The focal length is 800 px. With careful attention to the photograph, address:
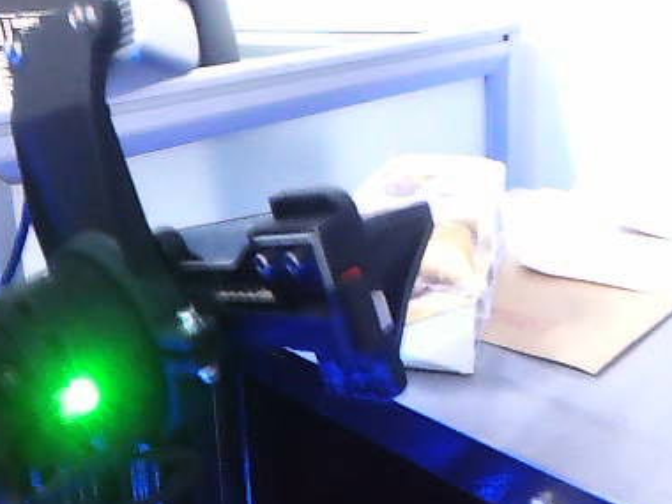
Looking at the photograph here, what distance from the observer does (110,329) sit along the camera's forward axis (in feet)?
0.695

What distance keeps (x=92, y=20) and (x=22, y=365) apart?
3.74 inches

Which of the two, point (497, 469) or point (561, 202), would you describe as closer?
point (497, 469)

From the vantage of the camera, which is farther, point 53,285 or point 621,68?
point 621,68

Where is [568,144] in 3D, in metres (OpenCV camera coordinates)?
(0.257, -0.120, 0.899)

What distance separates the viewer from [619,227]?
1.643 feet

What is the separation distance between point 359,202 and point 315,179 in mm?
323

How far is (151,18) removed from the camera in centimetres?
21.6

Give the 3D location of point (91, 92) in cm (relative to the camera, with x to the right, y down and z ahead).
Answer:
(-6.8, -4.4, 21.8)

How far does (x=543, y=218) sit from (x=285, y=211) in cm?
33.2

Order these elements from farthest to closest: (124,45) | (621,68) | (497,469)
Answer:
1. (621,68)
2. (497,469)
3. (124,45)

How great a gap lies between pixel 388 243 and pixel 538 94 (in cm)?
70.4

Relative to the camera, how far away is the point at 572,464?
28.7cm

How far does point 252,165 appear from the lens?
625mm

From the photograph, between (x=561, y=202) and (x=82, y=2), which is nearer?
(x=82, y=2)

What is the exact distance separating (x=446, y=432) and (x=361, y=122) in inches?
17.23

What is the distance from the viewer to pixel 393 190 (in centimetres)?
36.7

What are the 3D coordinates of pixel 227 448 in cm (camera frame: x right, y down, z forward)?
(-5.4, 9.7, 40.6)

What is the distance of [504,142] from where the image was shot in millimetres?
870

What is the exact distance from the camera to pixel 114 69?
22.0cm

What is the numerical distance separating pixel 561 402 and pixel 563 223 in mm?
212

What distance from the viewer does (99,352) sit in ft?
0.684

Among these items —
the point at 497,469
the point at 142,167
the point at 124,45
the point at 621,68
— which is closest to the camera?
the point at 124,45
